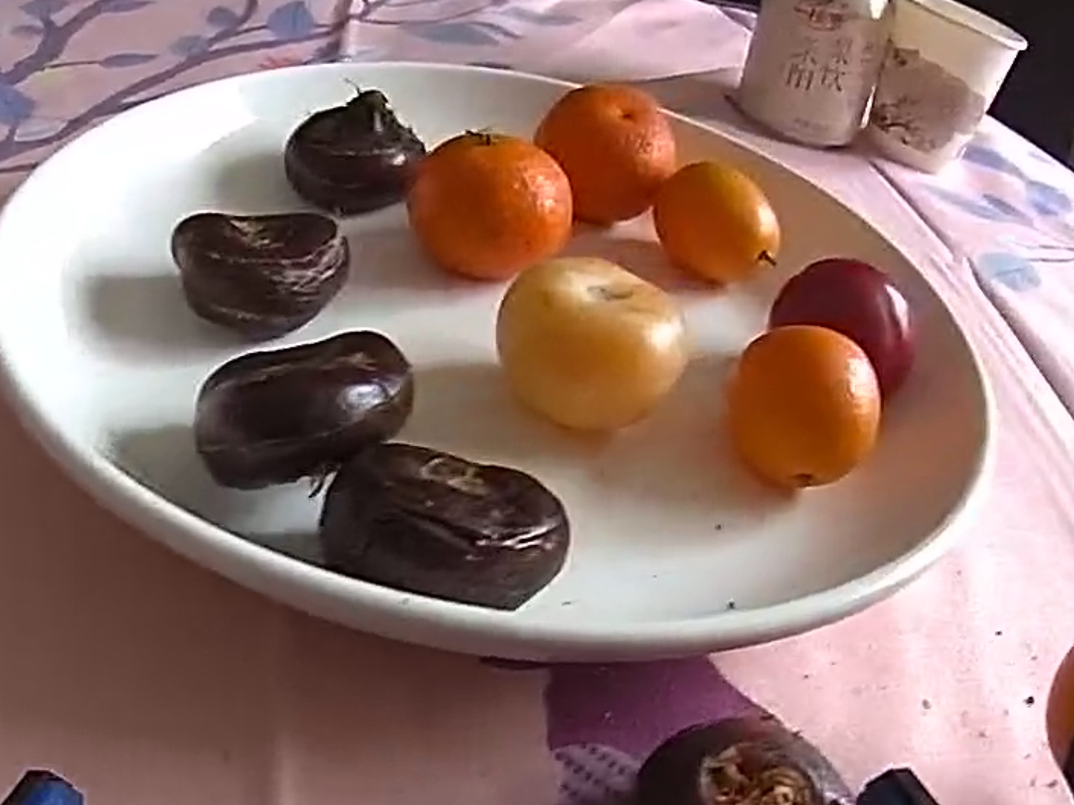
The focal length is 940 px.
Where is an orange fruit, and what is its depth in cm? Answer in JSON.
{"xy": [492, 204], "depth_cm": 23.4}
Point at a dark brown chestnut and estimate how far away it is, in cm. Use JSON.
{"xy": [416, 519], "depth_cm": 14.8}
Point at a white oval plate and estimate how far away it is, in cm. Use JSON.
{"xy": [686, 554], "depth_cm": 19.0}
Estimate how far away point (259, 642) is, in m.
0.171
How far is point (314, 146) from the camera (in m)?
0.262
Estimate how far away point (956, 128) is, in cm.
38.5
